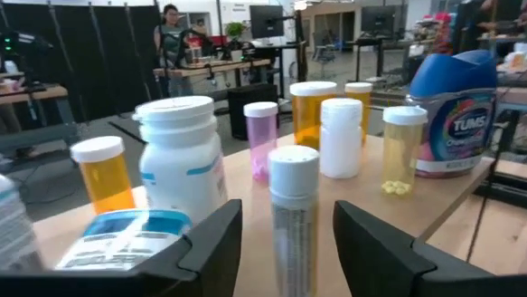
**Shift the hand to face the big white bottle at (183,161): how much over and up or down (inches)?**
2.0 inches to the left, then 0.3 inches up

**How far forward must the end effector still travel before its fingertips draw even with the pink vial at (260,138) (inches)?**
5.4 inches

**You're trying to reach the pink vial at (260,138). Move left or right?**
Left

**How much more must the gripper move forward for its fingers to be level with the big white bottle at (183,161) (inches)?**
1.5 inches

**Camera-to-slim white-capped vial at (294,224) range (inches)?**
4.4 inches

